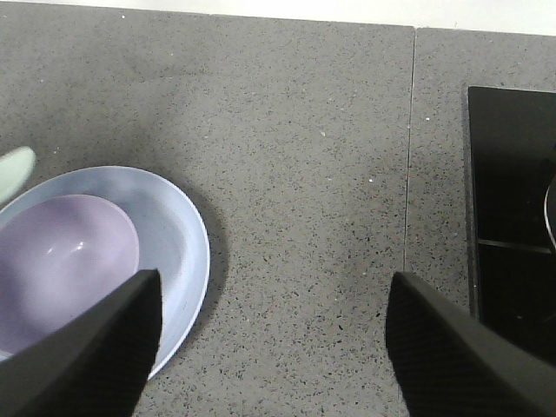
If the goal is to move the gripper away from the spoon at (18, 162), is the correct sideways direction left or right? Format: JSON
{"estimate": "right"}
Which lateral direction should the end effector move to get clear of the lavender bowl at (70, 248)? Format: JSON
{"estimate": "right"}
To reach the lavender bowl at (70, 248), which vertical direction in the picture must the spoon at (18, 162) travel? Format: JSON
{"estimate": "down"}
